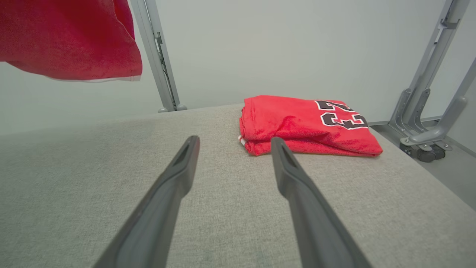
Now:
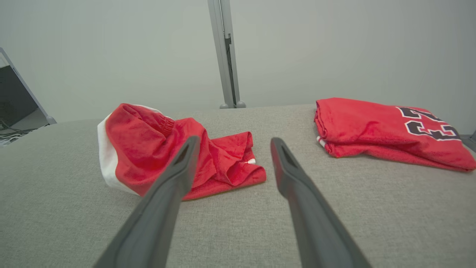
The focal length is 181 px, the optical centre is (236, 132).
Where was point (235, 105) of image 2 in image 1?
[175, 109]
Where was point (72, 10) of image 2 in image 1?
out of view
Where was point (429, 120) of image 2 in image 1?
[342, 111]
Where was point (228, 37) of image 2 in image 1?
[158, 36]
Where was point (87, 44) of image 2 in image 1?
out of view
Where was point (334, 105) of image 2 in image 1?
[259, 102]
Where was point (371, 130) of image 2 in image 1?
[288, 125]
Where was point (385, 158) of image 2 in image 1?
[301, 151]
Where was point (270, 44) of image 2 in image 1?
[204, 44]
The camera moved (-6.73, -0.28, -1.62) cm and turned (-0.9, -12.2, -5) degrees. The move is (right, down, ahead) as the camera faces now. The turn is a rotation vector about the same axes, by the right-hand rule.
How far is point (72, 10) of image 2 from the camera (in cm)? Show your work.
Same point in image 1: out of view, so can't triangulate
Depth ≈ 60.1 cm
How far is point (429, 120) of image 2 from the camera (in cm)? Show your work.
Same point in image 1: (342, 111)
Lens distortion: too large to triangulate
Depth ≈ 28.0 cm
